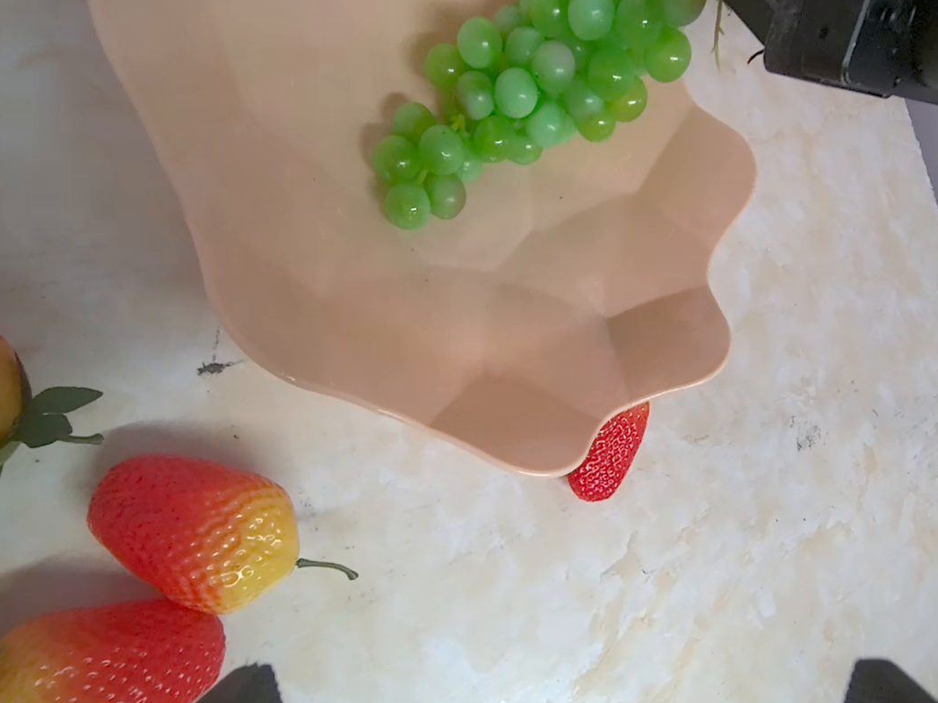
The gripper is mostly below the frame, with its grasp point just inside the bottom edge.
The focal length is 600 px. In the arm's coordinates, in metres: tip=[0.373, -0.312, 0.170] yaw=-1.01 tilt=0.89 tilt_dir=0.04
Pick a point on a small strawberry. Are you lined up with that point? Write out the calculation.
Small strawberry: at (199, 524)
Spot straight below the gripper: (338, 611)
Offset right in the image ≈ -0.049 m
Offset up in the image ≈ 0.029 m
Image right, in the arm's axes = (cos(yaw), sin(yaw)) = (cos(-1.01), sin(-1.01)) = (0.532, -0.847)
Image up, in the arm's axes = (-sin(yaw), cos(yaw)) = (0.847, 0.532)
Move = offset right × image right + offset up × image up = -0.049 × (0.532, -0.847) + 0.029 × (0.847, 0.532) = (-0.002, 0.057) m
Goal = tip + move = (0.373, -0.312) + (-0.002, 0.057) = (0.371, -0.255) m
Length of the move = √((-0.002)² + 0.057²) = 0.057 m
Lined up (within 0.02 m)? 0.057 ≥ 0.02, so no
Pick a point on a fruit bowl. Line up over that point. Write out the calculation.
Fruit bowl: at (498, 325)
Spot straight below the gripper: (338, 611)
Offset right in the image ≈ 0.053 m
Offset up in the image ≈ 0.107 m
Image right, in the arm's axes = (cos(yaw), sin(yaw)) = (cos(-1.01), sin(-1.01)) = (0.532, -0.847)
Image up, in the arm's axes = (-sin(yaw), cos(yaw)) = (0.847, 0.532)
Move = offset right × image right + offset up × image up = 0.053 × (0.532, -0.847) + 0.107 × (0.847, 0.532) = (0.119, 0.012) m
Goal = tip + move = (0.373, -0.312) + (0.119, 0.012) = (0.492, -0.300) m
Length of the move = √(0.119² + 0.012²) = 0.120 m
Lined up before the move (within 0.02 m)? 0.120 ≥ 0.02, so no
